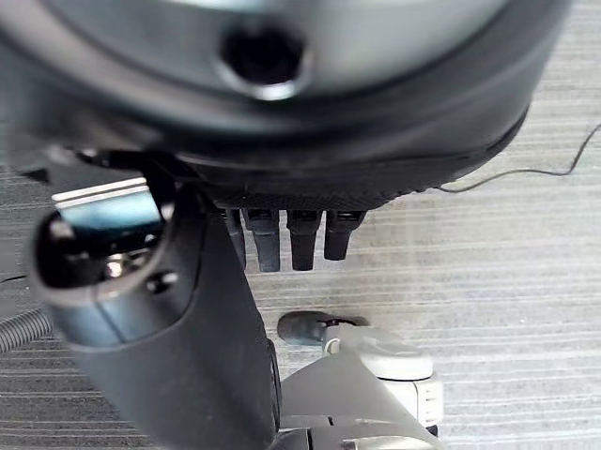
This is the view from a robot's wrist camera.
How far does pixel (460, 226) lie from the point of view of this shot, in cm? approx. 57.9 cm
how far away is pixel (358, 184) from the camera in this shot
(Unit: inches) approx. 2.9 in
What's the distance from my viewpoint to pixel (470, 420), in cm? approx. 54.2 cm
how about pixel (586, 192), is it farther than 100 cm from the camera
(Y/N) N
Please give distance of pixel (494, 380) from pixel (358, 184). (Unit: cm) approx. 66.4 cm
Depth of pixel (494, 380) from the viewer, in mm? approx. 545 mm
